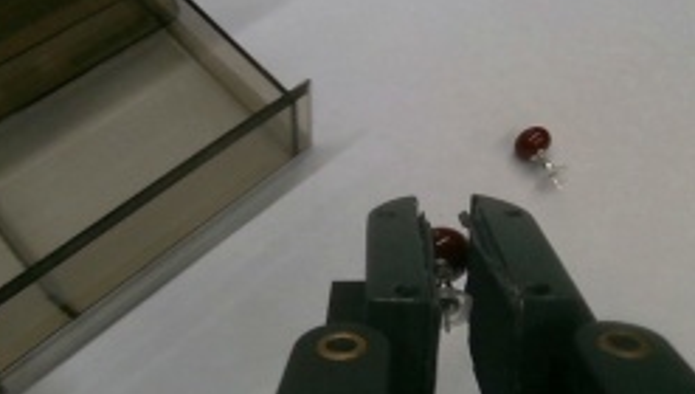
Query: depth of the small red-headed stud near (448,249)
(A) 6.2 cm
(B) 9.2 cm
Result: (B)
Query: closest to cam between the spot at pixel (26,164) and the spot at pixel (246,125)?
(A) the spot at pixel (26,164)
(B) the spot at pixel (246,125)
Result: (B)
Query: How far is the small red-headed stud near (448,249) to the spot at pixel (246,125)?
(A) 7.6 cm
(B) 3.6 cm
(C) 15.8 cm
Result: (A)
Query: Checking: how far is the spot at pixel (471,119) from the spot at pixel (651,361)?
(A) 13.3 cm
(B) 7.0 cm
Result: (A)
Query: Which is farther away in this picture, the spot at pixel (651,361) or the spot at pixel (302,68)?
(A) the spot at pixel (651,361)
(B) the spot at pixel (302,68)
Result: (B)
Query: What is the direct line distance between the spot at pixel (26,164) and the spot at pixel (57,220)?
(A) 3.6 cm
(B) 9.9 cm
(C) 5.9 cm
(D) 2.2 cm
Result: (D)
